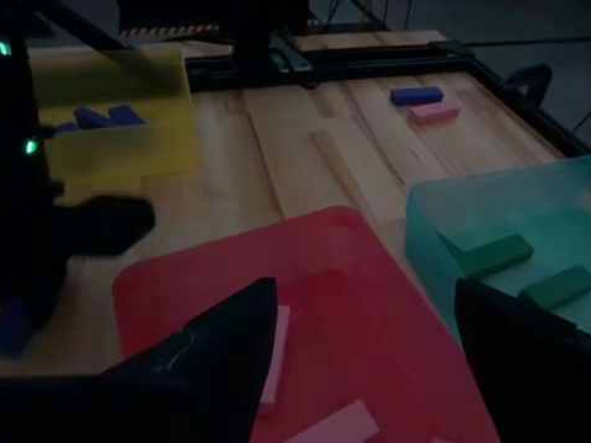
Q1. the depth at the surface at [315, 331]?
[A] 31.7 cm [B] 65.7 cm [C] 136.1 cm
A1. A

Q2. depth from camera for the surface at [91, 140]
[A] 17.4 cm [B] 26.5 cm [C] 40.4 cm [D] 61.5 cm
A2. C

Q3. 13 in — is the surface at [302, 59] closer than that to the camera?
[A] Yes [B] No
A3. B

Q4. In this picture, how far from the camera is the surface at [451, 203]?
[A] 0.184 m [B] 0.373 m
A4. B

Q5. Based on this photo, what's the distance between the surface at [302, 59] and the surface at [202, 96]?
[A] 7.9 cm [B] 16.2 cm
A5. B

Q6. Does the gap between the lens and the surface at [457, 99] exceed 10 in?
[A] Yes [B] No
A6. A

